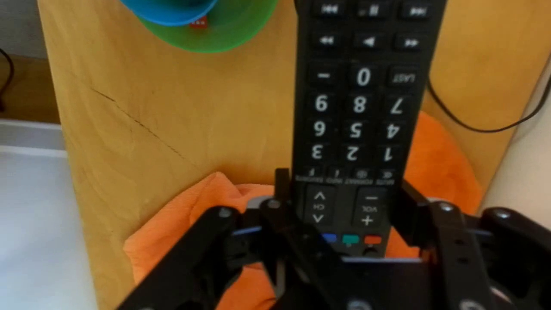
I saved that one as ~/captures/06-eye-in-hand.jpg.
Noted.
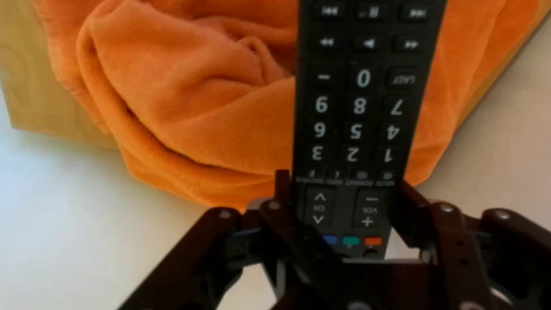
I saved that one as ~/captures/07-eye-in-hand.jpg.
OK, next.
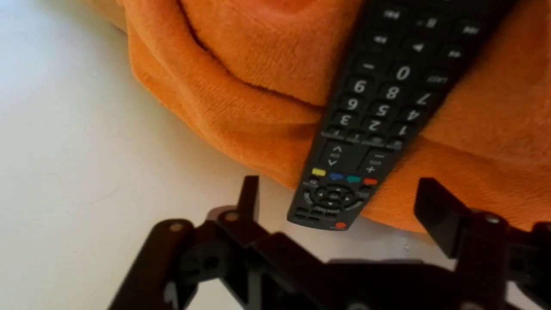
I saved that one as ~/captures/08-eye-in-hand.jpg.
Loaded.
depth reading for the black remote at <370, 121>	15.2 cm.
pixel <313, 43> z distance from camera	13.9 cm.
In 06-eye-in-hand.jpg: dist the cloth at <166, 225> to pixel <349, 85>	31.6 cm.
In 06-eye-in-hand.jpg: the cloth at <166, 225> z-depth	37.0 cm.
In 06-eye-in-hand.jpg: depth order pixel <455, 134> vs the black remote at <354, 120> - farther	Pixel <455, 134>.
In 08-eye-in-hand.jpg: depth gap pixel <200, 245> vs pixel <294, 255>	2.2 cm.
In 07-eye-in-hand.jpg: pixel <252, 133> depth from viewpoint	21.1 cm.
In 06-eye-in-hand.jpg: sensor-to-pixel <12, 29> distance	103.7 cm.
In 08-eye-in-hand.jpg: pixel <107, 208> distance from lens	23.7 cm.
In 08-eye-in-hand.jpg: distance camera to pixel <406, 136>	15.6 cm.
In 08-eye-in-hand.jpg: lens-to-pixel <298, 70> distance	14.6 cm.
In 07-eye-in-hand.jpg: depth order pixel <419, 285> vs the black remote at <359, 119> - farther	The black remote at <359, 119>.
